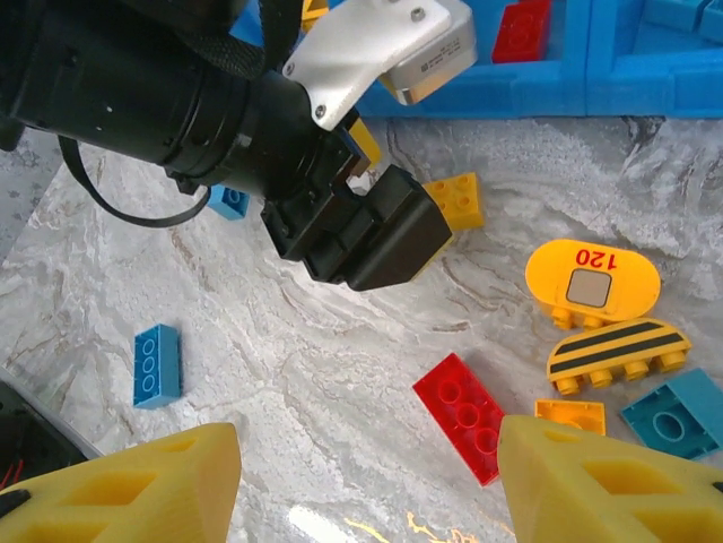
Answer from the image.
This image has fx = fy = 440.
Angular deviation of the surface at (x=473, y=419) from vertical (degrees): 86
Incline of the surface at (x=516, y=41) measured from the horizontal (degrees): 7
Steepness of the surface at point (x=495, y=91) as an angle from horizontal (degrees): 88
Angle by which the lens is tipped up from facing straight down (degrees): 35
